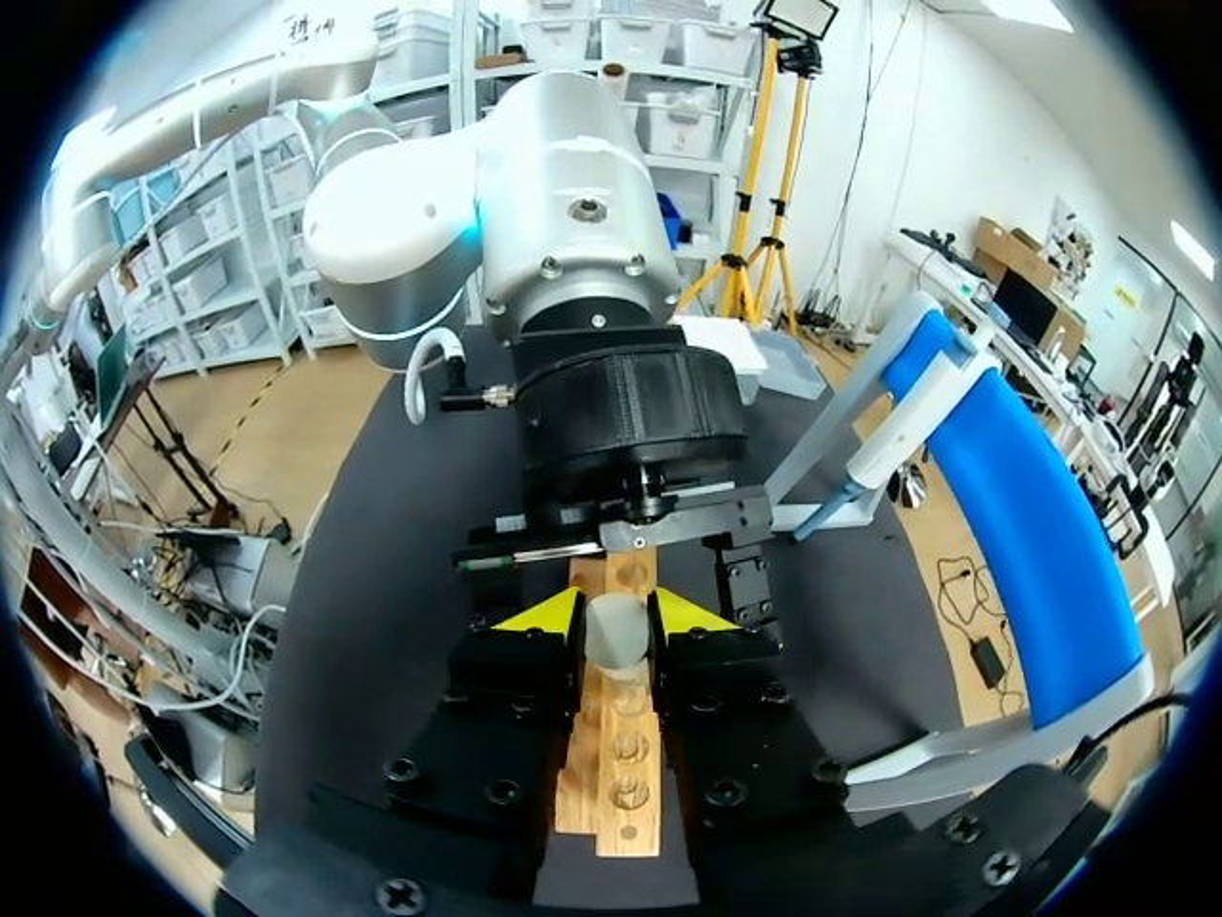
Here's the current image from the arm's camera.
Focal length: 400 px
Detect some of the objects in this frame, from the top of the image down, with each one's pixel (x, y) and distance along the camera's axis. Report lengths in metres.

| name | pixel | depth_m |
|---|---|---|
| white storage bin | [680, 125] | 1.199 |
| yellow tripod | [772, 247] | 1.671 |
| yellow tripod | [737, 295] | 1.723 |
| white storage bin | [325, 325] | 1.710 |
| white plastic box | [732, 339] | 0.527 |

